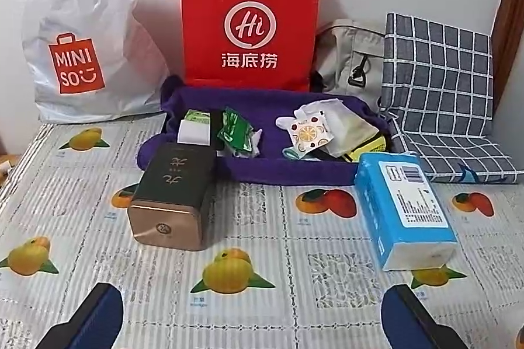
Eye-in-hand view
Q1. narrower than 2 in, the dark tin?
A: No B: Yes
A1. A

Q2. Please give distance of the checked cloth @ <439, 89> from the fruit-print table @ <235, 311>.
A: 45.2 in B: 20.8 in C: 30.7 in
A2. B

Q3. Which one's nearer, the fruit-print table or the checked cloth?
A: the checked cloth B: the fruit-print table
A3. B

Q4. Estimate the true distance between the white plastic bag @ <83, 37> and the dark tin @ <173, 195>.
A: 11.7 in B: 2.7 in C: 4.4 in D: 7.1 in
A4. A

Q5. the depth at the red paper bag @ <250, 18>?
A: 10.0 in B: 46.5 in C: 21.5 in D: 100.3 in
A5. C

